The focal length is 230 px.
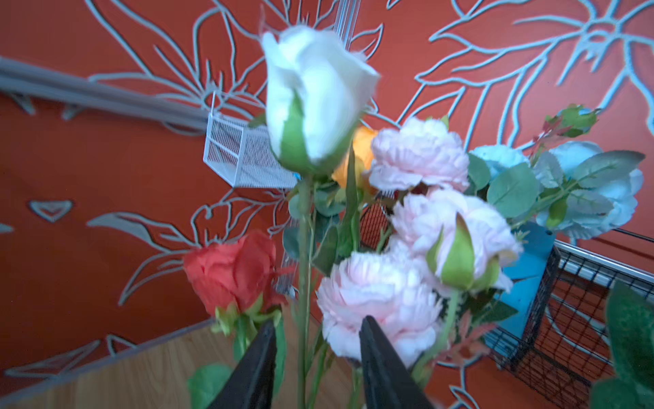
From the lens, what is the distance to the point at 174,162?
429mm

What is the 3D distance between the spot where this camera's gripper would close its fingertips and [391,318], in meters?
0.038

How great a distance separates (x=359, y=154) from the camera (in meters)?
0.196

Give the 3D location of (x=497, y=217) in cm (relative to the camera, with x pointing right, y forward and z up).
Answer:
(9.6, 12.4, -1.0)

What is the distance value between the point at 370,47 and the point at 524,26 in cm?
28.1

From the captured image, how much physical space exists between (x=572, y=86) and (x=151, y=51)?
61.5 centimetres

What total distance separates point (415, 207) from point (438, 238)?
0.091 ft

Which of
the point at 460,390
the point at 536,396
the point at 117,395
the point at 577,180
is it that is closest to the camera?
the point at 577,180

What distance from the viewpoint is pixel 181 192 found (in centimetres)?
45.3

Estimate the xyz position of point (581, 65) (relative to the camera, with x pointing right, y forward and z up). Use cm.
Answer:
(35.3, 30.7, 16.6)

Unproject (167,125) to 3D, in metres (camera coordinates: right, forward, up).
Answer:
(-0.267, 0.401, 0.117)

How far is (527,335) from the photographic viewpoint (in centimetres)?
24.5

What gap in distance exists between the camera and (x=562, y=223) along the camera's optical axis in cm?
20.3

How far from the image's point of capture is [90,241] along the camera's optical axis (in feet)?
1.252

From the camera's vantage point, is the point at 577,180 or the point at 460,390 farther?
the point at 460,390

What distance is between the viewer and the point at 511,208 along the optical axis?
0.618ft

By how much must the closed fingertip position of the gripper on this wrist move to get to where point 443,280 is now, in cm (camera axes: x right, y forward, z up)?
(5.9, 1.2, 1.4)

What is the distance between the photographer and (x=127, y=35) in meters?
0.332

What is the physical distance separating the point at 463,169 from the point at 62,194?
516mm

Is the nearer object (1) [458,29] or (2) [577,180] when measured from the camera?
(2) [577,180]

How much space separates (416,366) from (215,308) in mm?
126

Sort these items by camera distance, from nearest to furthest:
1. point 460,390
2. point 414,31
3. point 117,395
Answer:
1. point 117,395
2. point 460,390
3. point 414,31

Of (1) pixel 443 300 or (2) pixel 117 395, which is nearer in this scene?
(1) pixel 443 300

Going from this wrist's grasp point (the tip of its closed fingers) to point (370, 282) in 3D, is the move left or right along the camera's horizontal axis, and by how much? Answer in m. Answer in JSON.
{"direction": "right", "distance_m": 0.028}

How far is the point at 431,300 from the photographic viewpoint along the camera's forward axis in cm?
11.2

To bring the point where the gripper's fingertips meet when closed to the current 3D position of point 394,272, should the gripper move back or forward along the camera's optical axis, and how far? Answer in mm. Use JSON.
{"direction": "forward", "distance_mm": 25}

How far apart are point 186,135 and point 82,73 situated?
14.7 centimetres
